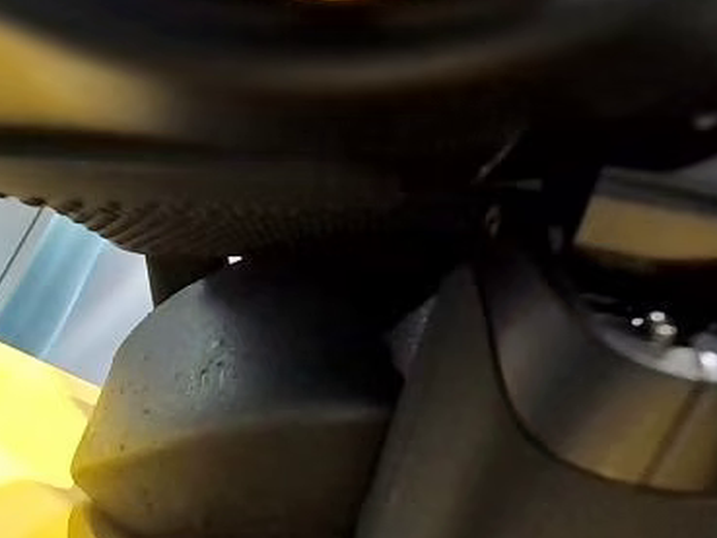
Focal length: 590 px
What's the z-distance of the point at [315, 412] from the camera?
7.3 cm.

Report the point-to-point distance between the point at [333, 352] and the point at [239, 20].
Somewhere around 4.2 cm.

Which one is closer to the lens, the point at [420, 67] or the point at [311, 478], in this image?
The point at [420, 67] sits closer.

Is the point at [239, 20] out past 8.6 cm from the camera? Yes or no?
No

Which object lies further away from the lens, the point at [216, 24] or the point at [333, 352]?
Probably the point at [333, 352].

